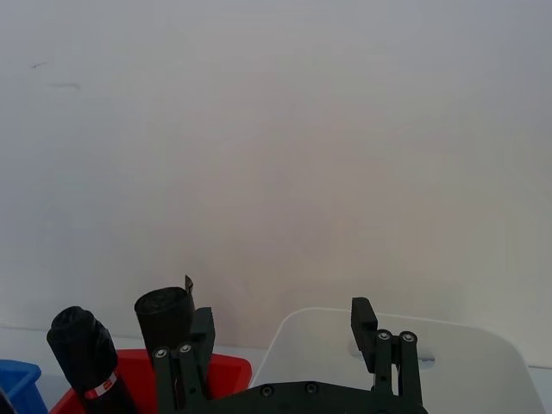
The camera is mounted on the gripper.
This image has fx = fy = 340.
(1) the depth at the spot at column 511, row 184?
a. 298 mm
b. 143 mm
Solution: a.
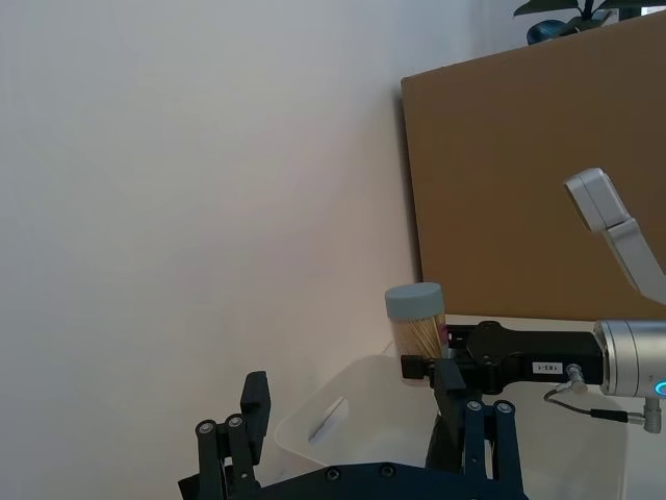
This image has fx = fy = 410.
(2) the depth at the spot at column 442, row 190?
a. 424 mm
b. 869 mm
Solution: b.
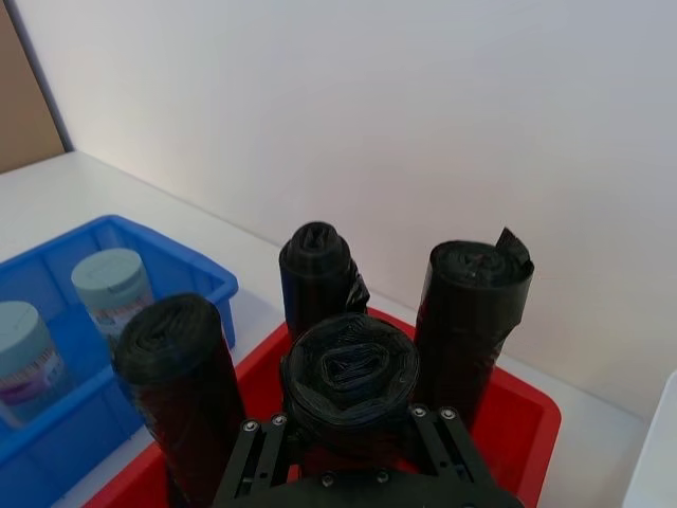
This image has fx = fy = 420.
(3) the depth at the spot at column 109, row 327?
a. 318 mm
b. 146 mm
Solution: a.
